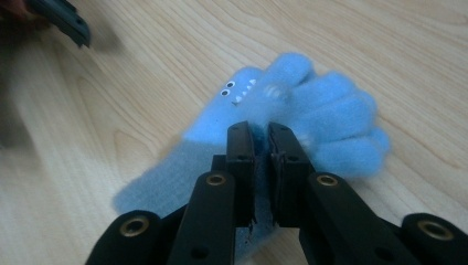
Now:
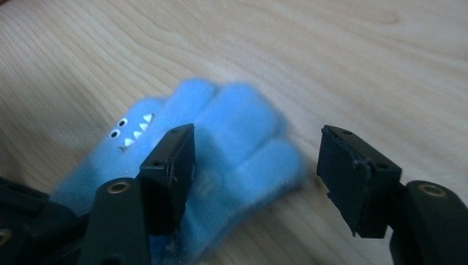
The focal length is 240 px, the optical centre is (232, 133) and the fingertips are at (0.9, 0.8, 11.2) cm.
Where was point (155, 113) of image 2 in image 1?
[257, 79]
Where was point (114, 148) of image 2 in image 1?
[227, 103]
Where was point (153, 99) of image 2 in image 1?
[253, 70]
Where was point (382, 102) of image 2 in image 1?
[453, 92]
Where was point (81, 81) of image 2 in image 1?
[174, 53]
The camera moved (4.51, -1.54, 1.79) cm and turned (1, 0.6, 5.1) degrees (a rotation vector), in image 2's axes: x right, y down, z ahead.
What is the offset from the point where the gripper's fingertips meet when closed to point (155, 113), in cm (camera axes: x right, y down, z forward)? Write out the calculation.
Same point in image 1: (257, 79)
Lens distortion: small
With the camera's turn undone = (257, 79) rotated by (-1, -0.6, -5.1) degrees = (250, 82)
Disparity in x = 250 - 155 = 95 px
Pixels from centre = 250 - 232 = 18 px
Depth = (focal length × move right - pixels from centre × move ahead) / disparity = (240 × 4.51 - 18 × 1.79) / 95 = (1082.4 - 32.22) / 95 = 1050.18 / 95 = 11.1 cm
Right of the camera = (x - centre x) × depth / focal length = (155 - 232) × 11.1 / 240 = -3.6 cm
Down from the camera = (y - centre y) × depth / focal length = (113 - 133) × 11.1 / 240 = -0.9 cm
From the fingertips = (right, down, depth) - fingertips = (-3.6, -0.9, 11.1) - (0.9, 0.8, 11.2) = (-4.5, -1.7, -0.1) cm
Between the fingers? maybe
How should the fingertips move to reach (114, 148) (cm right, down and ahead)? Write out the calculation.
Same point in image 1: (227, 103)
Lens distortion: small
With the camera's turn undone = (227, 103) rotated by (-1, -0.6, -5.1) degrees = (222, 108)
Disparity in x = 222 - 114 = 108 px
Pixels from centre = 222 - 232 = -10 px
Depth = (focal length × move right - pixels from centre × move ahead) / disparity = (240 × 4.51 - (-10) × 1.79) / 108 = (1082.4 - (-17.9)) / 108 = 1100.3 / 108 = 10.2 cm
Right of the camera = (x - centre x) × depth / focal length = (114 - 232) × 10.2 / 240 = -5.0 cm
Down from the camera = (y - centre y) × depth / focal length = (148 - 133) × 10.2 / 240 = 0.6 cm
From the fingertips = (right, down, depth) - fingertips = (-5.0, 0.6, 10.2) - (0.9, 0.8, 11.2) = (-5.9, -0.2, -1.0) cm
Between the fingers? no
